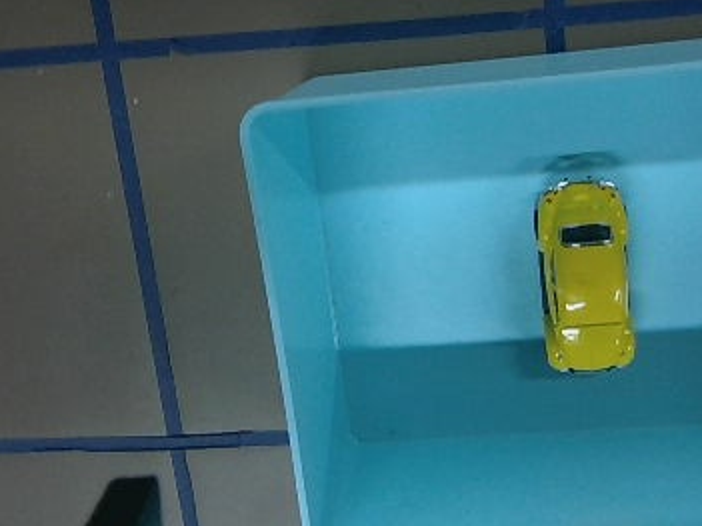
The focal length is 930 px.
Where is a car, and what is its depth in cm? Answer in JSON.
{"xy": [581, 217], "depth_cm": 47.6}
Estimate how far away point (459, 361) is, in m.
0.536
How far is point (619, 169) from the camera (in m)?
0.495
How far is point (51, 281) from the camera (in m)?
0.549
